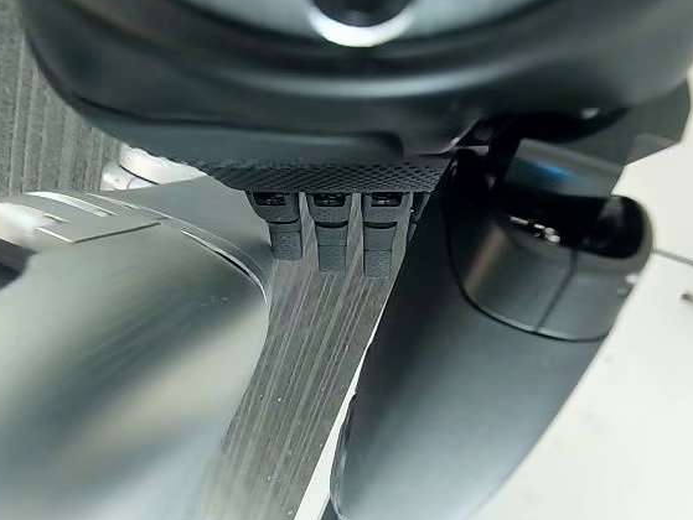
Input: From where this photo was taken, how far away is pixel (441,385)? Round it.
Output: approximately 0.06 m
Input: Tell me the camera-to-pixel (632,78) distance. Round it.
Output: approximately 0.04 m
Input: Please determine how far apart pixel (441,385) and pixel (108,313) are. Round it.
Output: approximately 0.09 m
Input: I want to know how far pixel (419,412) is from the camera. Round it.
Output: approximately 0.06 m
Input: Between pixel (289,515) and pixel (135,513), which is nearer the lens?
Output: pixel (135,513)
